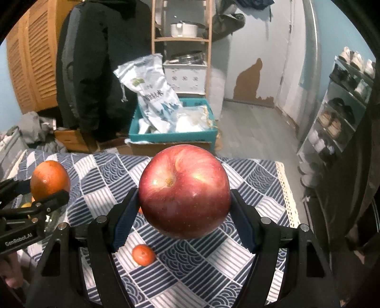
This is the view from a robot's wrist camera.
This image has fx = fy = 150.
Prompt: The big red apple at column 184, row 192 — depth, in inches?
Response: 3.4 inches.

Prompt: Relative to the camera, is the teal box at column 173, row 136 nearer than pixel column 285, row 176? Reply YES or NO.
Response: NO.

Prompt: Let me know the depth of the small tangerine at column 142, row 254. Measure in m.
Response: 0.215 meters.

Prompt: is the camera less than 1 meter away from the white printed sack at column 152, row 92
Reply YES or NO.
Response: YES.

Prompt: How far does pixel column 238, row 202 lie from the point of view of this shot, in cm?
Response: 9.2 centimeters.

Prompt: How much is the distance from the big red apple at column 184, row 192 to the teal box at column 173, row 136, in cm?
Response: 47.6 centimeters.

